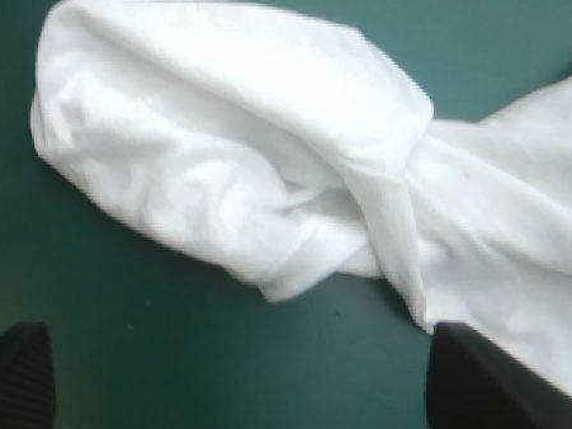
### How far is the rolled white lobe near (220, 169) from my fingertips?
1) 17 centimeters
2) 37 centimeters
3) 175 centimeters
4) 81 centimeters
1) 17 centimeters

